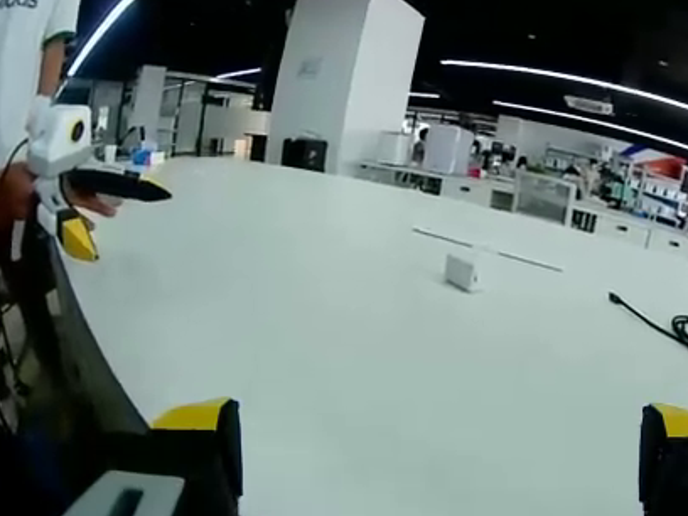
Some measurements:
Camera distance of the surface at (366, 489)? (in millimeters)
147 mm
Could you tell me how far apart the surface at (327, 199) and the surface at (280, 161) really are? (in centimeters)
291.6 cm
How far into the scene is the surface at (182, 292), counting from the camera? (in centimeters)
33.5 cm
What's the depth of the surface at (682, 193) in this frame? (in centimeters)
332.3 cm
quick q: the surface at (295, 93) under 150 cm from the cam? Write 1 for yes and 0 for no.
0
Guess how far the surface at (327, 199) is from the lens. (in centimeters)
92.8 cm
